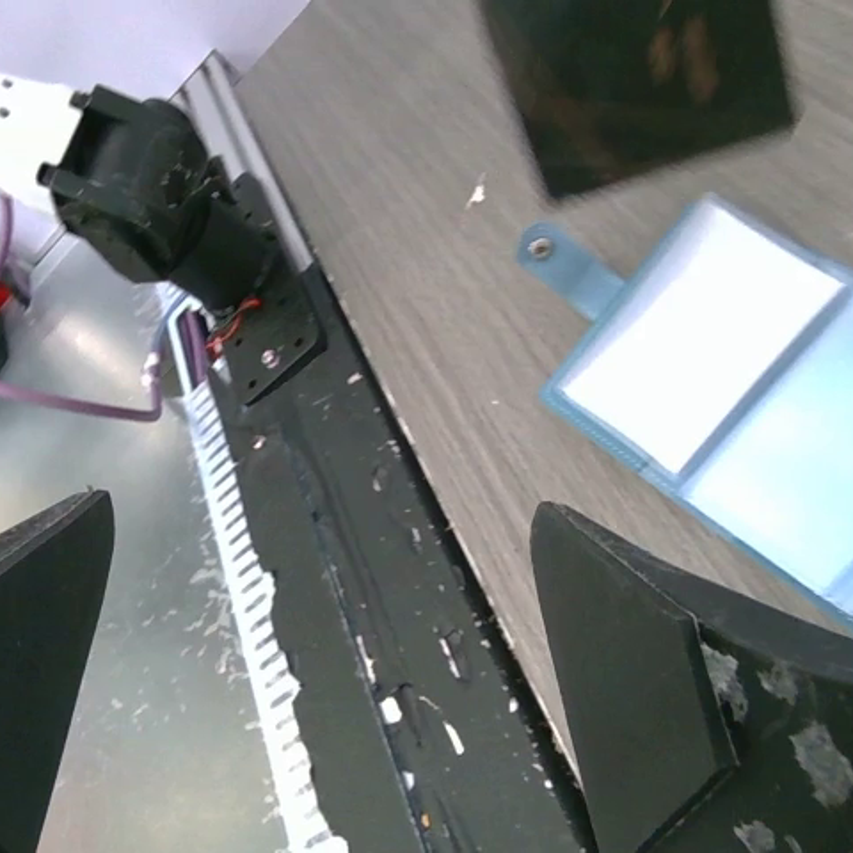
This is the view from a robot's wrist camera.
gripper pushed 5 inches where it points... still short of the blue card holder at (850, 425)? no
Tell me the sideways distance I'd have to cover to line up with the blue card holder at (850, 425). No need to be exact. Looks like 7 inches to the right.
